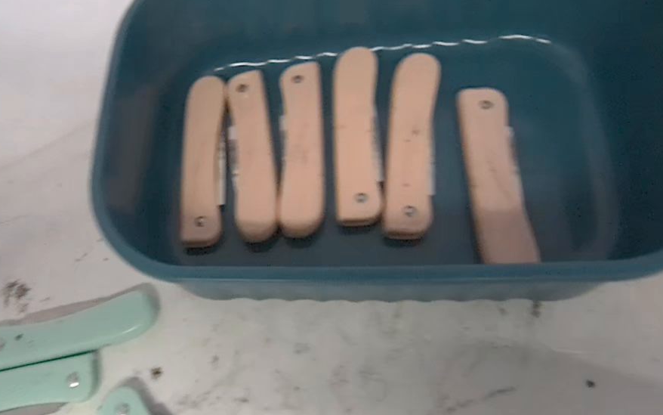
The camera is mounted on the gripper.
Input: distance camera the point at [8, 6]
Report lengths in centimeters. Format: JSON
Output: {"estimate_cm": 36.2}
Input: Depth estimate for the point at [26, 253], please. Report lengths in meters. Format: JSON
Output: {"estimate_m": 0.271}
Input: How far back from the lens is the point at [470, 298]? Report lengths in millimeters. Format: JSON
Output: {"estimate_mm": 248}
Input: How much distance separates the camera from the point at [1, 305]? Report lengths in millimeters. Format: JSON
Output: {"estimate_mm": 257}
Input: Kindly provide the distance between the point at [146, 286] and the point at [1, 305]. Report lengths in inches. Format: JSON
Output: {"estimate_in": 3.5}
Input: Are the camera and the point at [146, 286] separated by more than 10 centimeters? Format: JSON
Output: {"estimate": true}
